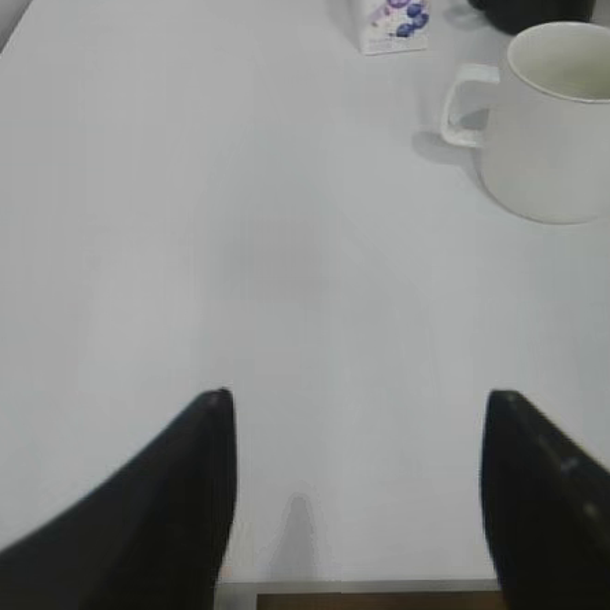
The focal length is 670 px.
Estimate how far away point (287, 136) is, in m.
0.47
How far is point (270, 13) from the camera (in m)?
0.58
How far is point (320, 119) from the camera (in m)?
0.48
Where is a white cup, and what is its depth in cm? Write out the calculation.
Location: (575, 82)
Edges: (517, 213), (571, 22)
Apparent size = sqrt((571 - 517)**2 + (213 - 22)**2) = 198 px
Real size ~ 11.7 cm
Depth = focal length * real size / apparent size = 670 * 11.7 / 198 = 39.6 cm
